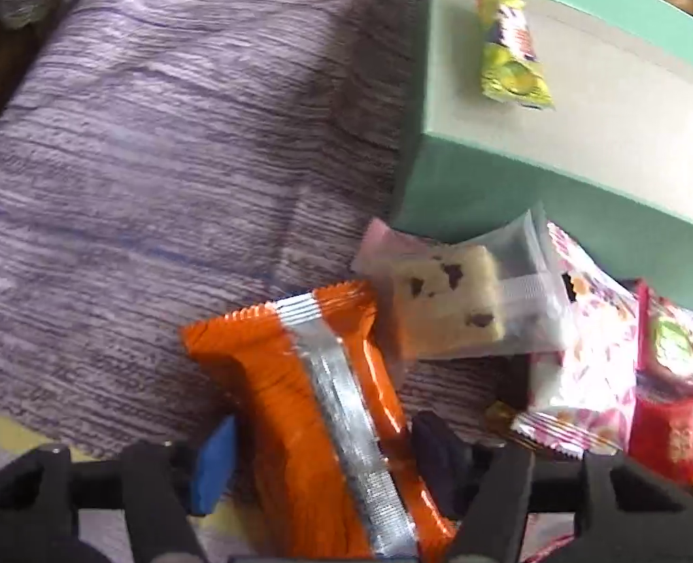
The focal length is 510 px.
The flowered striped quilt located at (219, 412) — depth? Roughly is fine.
I don't see the flowered striped quilt anywhere in the frame.
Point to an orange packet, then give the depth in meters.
(311, 379), 0.14 m
